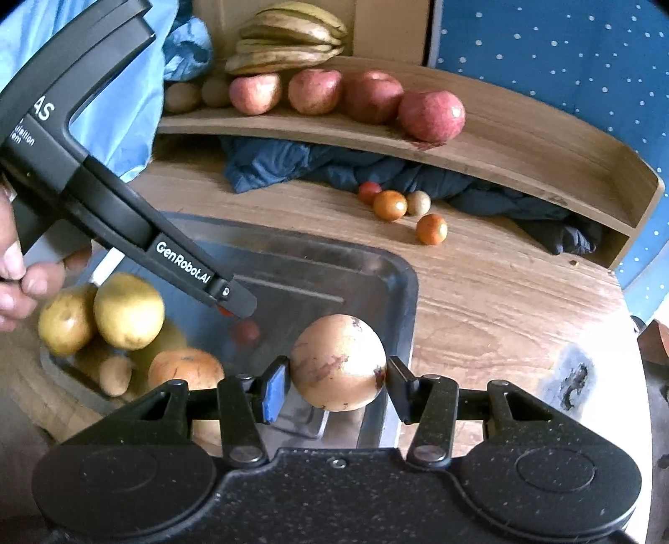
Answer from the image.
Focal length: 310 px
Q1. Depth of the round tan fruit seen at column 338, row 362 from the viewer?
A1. 0.122 meters

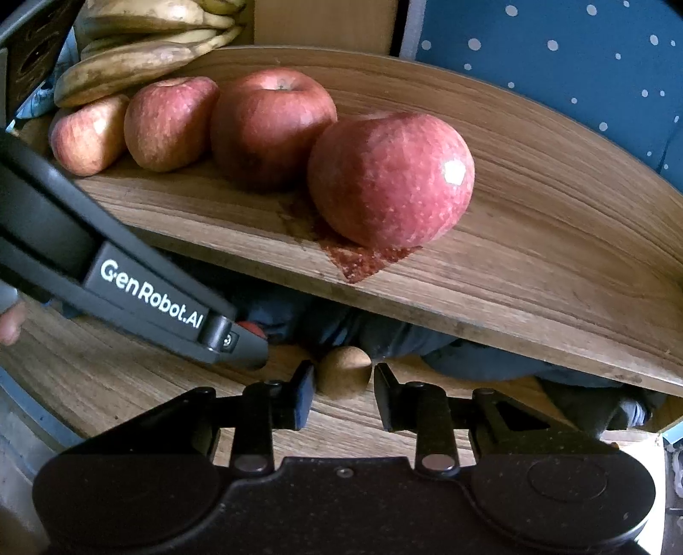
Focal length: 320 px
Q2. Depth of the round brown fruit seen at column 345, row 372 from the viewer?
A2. 0.150 meters

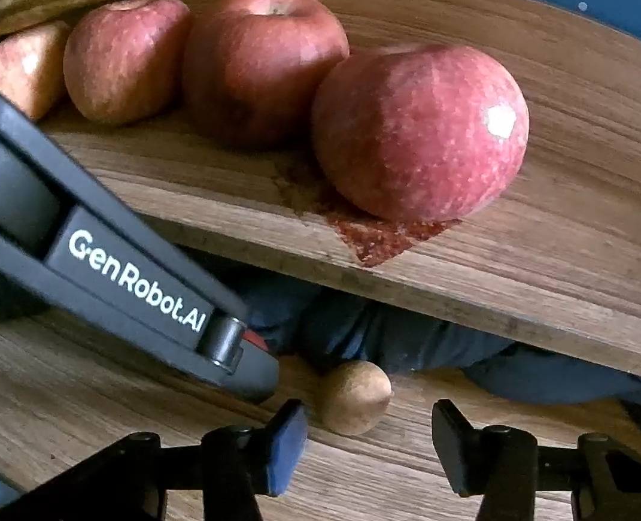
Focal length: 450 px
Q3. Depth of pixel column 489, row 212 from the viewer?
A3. 0.152 meters

